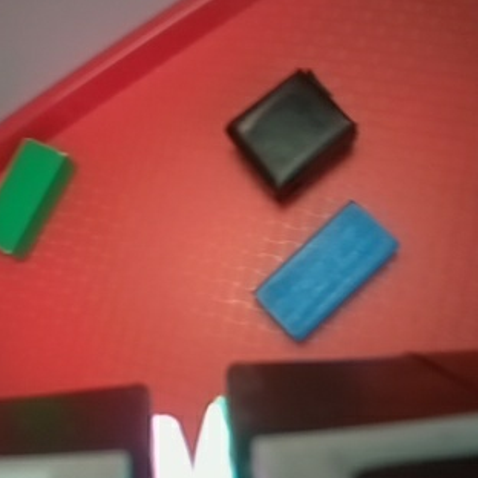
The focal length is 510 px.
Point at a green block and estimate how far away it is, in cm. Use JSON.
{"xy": [39, 173], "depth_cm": 26.3}
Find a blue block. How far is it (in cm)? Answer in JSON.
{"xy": [351, 247], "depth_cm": 22.2}
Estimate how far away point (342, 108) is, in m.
0.248
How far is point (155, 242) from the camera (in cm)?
25.5
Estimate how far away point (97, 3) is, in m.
0.247
